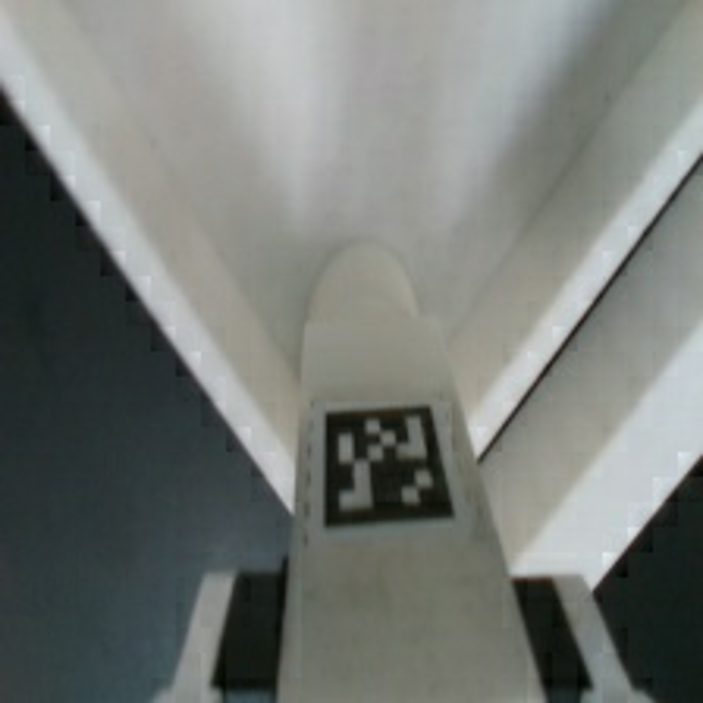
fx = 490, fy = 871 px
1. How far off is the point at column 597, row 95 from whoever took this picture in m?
0.137 m
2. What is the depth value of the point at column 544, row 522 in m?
0.137 m
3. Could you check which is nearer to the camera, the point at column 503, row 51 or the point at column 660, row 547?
The point at column 503, row 51
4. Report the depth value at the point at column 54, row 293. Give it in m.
0.141 m
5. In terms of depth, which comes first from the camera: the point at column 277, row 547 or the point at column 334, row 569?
The point at column 334, row 569
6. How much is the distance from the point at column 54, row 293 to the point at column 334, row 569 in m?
0.113 m
